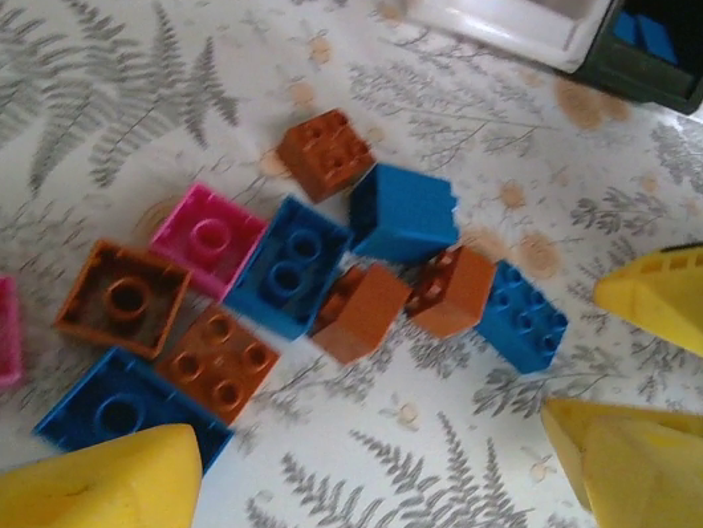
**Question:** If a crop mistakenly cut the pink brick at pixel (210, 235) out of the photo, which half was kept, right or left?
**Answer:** Right.

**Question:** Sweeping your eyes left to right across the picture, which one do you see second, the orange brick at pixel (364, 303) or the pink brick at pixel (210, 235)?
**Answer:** The orange brick.

